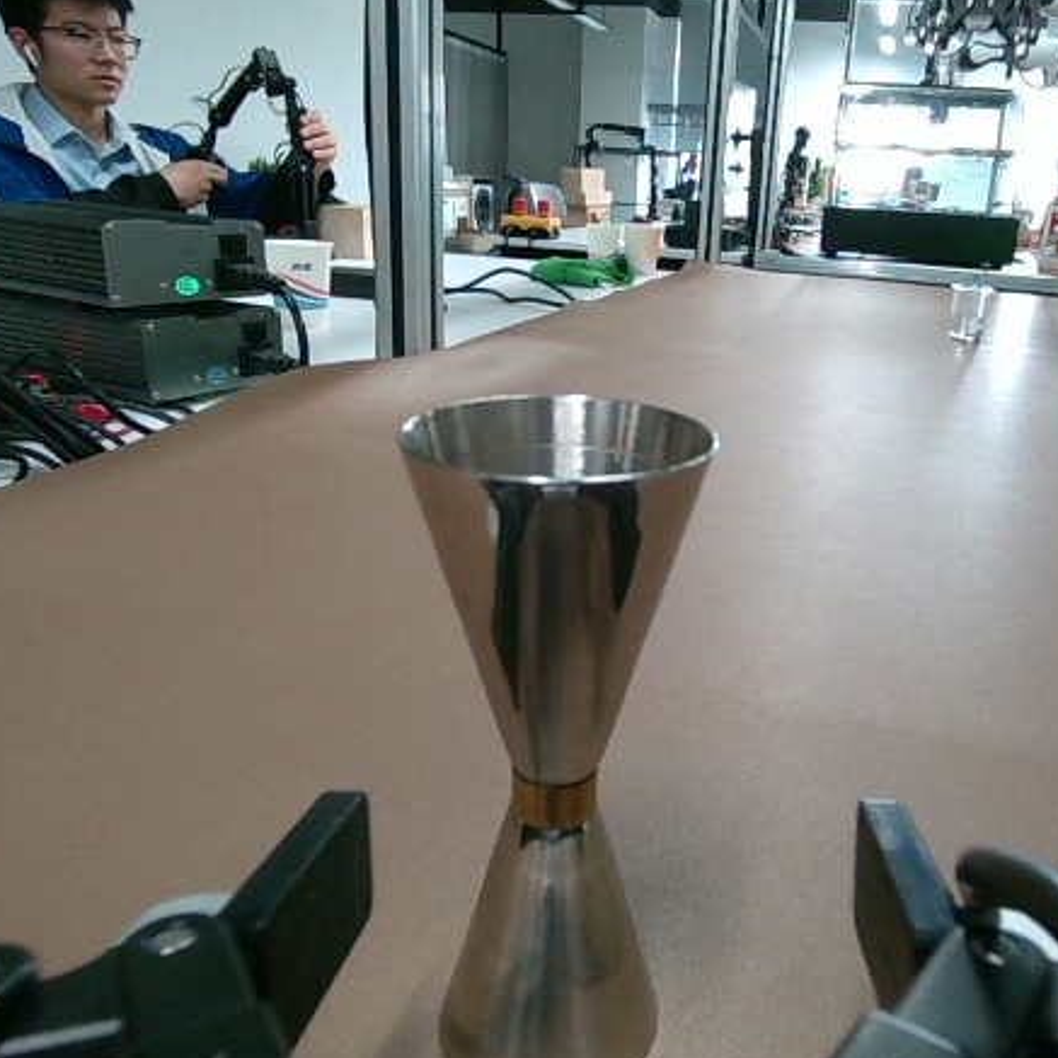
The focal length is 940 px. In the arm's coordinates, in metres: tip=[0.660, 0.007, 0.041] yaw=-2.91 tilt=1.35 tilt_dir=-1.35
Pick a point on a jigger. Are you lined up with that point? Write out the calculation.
Jigger: at (553, 710)
Spot straight below the gripper: (611, 856)
Offset right in the image ≈ -0.009 m
Offset up in the image ≈ -0.008 m (measured parallel to the ground, though from here the point appears above the landing spot)
Image right, in the arm's axes = (cos(yaw), sin(yaw)) = (cos(-2.91), sin(-2.91)) = (-0.973, -0.230)
Image up, in the arm's axes = (-sin(yaw), cos(yaw)) = (0.230, -0.973)
Move = offset right × image right + offset up × image up = -0.009 × (-0.973, -0.230) + (-0.008) × (0.230, -0.973) = (0.007, 0.010) m
Target = tip + move = (0.660, 0.007) + (0.007, 0.010) = (0.667, 0.017) m
Distance to move = √(0.007² + 0.010²) = 0.012 m
Lined up (within 0.02 m)? 0.012 < 0.02, so yes
